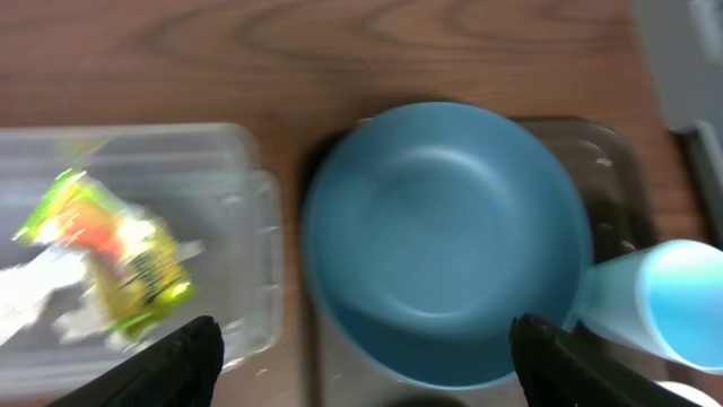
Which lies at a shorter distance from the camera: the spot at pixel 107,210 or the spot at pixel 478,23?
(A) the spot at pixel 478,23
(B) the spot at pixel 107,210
B
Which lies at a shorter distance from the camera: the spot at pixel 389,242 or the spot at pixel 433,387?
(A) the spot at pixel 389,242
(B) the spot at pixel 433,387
B
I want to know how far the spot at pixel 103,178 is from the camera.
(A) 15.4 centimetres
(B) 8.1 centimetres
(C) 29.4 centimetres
C
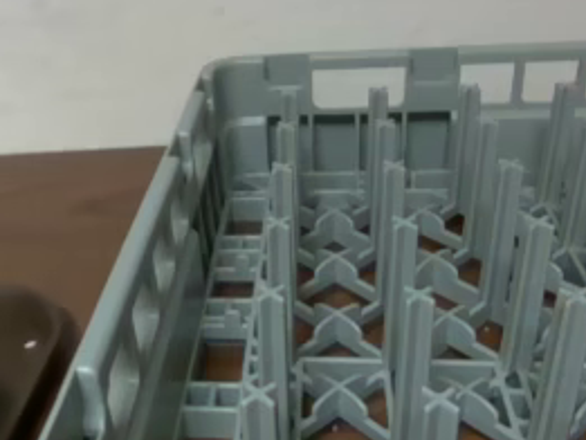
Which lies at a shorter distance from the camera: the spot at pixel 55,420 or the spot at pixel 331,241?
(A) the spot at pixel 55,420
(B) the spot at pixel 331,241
A
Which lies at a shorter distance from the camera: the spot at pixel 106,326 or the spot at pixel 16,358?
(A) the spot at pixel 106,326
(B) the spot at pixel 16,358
A
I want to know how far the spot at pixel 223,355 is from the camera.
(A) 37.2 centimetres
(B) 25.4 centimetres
A
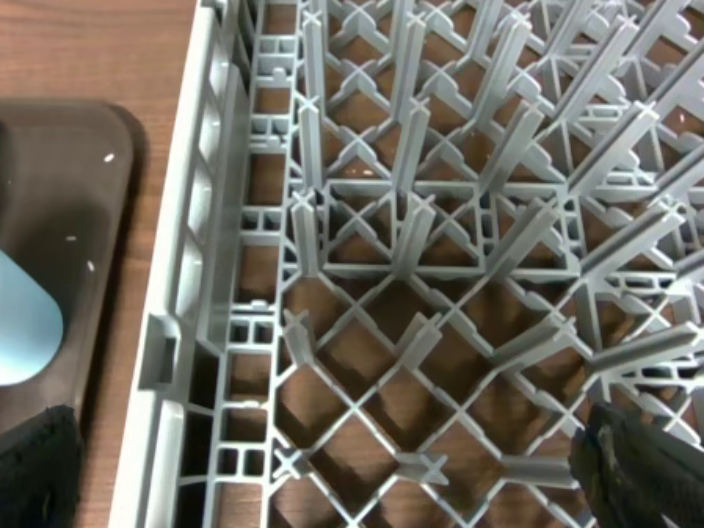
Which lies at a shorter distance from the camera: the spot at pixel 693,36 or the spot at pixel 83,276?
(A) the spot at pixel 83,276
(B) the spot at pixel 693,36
A
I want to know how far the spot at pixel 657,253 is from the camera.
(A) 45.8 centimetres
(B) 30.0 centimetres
B
